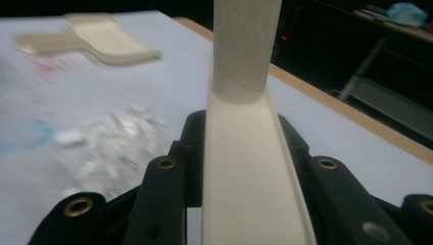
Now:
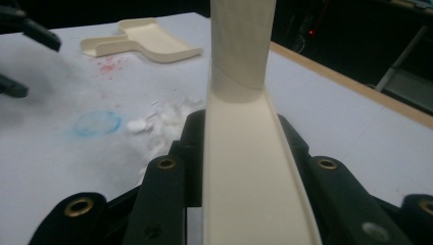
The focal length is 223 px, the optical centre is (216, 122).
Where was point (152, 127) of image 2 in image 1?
[88, 139]
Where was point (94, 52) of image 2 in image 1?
[33, 50]
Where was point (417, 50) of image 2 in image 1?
[377, 60]
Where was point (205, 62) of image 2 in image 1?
[163, 66]
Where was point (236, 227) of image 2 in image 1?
moved
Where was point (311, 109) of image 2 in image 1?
hidden
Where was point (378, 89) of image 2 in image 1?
[343, 95]
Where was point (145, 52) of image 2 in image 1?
[95, 53]
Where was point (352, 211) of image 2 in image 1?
on the gripper
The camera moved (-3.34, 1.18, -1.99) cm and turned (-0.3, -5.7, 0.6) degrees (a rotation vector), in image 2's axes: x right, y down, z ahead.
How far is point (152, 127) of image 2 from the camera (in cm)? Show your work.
Same point in image 1: (88, 139)
Lens distortion: small
Corrected for the turn = (88, 139) rotated by (0.3, 5.7, -0.6) degrees = (116, 138)
Disparity in x = 116 − 152 = -36 px
Pixels from centre = 116 − 216 = -100 px
Depth = (focal length × move right − pixels from centre × move ahead) / disparity = (223 × (-3.34) − (-100) × (-1.99)) / (-36) = (-744.82 − 199) / (-36) = -943.82 / (-36) = 26.2 cm
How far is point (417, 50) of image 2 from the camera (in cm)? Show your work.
Same point in image 1: (377, 60)
Lens distortion: small
Corrected for the turn = (377, 60) rotated by (0.3, 5.7, -0.6) degrees = (413, 52)
Disparity in x = 413 − 417 = -4 px, too small to triangulate
Estimated depth ≈ 124.2 cm
